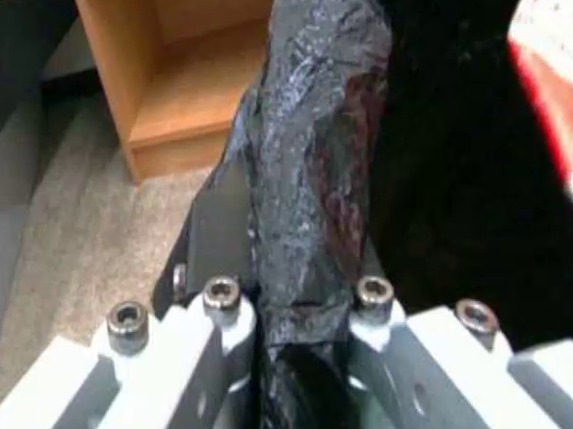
In the real scene, the point at [286, 297] and the point at [403, 15] are separated by 0.09 metres, point to point.
The point at [461, 347] lies at roughly 0.08 metres from the camera.
Looking through the camera, the point at [403, 15] is about 0.15 metres away.
In this image, the depth of the point at [22, 31] is roughly 0.63 metres.
